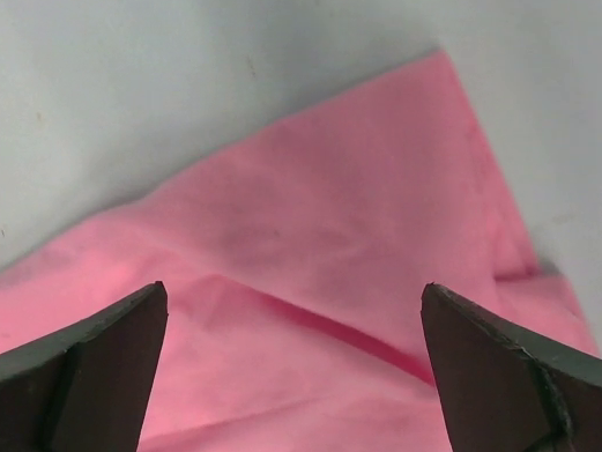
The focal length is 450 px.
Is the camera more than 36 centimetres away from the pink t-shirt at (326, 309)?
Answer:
no
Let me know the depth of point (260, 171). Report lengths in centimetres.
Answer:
19.8 centimetres
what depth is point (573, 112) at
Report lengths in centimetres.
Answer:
17.3 centimetres
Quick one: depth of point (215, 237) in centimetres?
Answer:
21.0 centimetres
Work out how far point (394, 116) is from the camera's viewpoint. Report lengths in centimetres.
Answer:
18.1 centimetres
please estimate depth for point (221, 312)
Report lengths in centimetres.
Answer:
22.2 centimetres
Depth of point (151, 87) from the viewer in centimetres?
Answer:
21.3 centimetres
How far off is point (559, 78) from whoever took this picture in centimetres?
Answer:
17.1 centimetres
